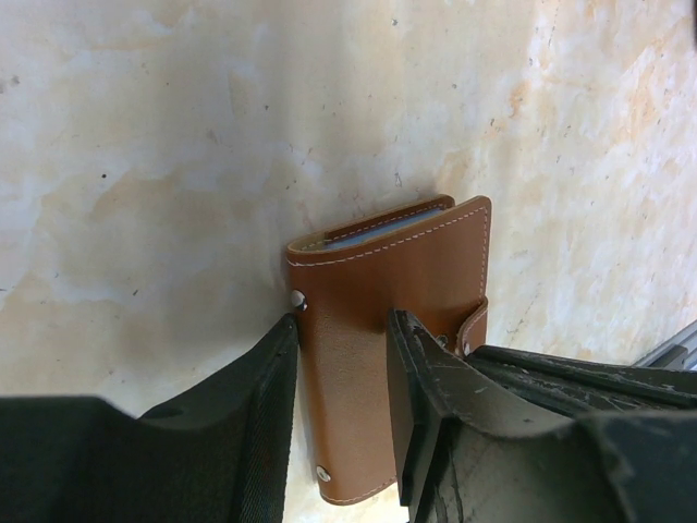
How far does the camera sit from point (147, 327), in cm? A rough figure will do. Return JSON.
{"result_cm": 12}
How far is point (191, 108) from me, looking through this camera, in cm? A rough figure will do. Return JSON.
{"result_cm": 11}
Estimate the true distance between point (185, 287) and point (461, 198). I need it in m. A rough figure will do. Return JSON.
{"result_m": 0.11}
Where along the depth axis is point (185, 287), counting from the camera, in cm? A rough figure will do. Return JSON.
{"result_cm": 13}
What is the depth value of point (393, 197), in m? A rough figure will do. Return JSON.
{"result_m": 0.17}
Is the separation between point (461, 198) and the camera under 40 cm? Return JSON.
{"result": true}
